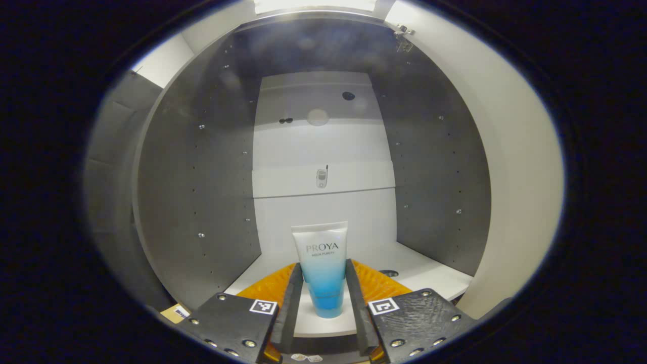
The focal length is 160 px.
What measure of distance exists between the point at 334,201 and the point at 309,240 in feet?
0.824

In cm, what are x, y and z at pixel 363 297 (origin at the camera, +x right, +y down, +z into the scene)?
(2.6, 8.2, 7.7)

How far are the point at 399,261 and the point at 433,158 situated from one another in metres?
0.232

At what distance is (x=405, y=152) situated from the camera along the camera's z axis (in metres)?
0.321

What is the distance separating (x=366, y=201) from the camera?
1.283 ft

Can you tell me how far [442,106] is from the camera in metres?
0.169

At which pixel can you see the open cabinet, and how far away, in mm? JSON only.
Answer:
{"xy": [202, 202], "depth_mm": 181}

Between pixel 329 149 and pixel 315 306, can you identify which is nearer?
pixel 315 306

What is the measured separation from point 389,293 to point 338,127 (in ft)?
1.385

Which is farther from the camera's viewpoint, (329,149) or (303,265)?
(329,149)

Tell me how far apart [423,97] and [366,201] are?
302 millimetres

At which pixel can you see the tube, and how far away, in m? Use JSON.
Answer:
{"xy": [323, 268], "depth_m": 0.134}

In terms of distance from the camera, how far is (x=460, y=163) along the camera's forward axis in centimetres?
16.3

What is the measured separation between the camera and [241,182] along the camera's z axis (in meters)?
0.320

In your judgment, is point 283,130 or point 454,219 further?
point 283,130

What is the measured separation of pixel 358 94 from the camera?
426 mm

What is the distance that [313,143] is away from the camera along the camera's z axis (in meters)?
0.401

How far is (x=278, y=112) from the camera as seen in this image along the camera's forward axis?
0.407 metres

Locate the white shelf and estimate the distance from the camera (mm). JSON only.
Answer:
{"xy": [429, 275], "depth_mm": 174}

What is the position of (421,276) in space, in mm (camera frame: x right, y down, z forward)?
(158, 166, 180)
